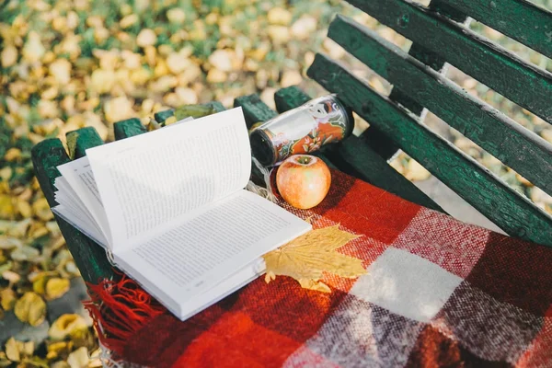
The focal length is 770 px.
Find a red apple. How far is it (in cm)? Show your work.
Position in the image: (303, 180)
Edges: (284, 161), (321, 201)
Size in pixels = √((321 - 284)² + (201 - 161)²) = 54 px
Physical size ≈ 6.7 cm
Depth = focal length × physical size / size in pixels = 770 × 6.7 / 54 = 95.5 cm
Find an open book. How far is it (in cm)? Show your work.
Position in the image: (178, 209)
Edges: (58, 168), (282, 244)
Size in pixels = √((282 - 58)² + (244 - 168)²) = 237 px
Physical size ≈ 27.1 cm
Depth = focal length × physical size / size in pixels = 770 × 27.1 / 237 = 88.0 cm
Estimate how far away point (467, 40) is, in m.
0.99
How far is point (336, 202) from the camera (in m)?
0.98
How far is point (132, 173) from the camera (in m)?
0.85
